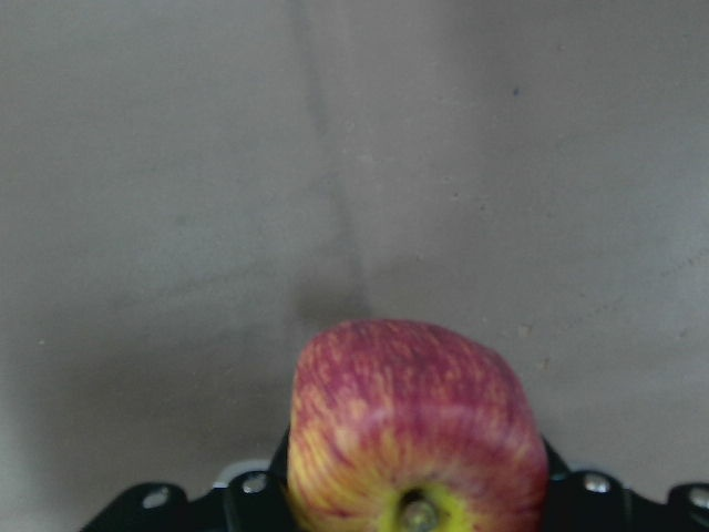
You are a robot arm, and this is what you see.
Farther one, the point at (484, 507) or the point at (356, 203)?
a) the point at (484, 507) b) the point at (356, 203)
b)
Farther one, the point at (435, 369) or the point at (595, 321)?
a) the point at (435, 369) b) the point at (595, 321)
b)
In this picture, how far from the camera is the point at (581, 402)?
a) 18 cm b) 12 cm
a)
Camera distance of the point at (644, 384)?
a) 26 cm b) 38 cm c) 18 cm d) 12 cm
c)
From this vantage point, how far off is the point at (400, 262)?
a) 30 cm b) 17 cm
b)
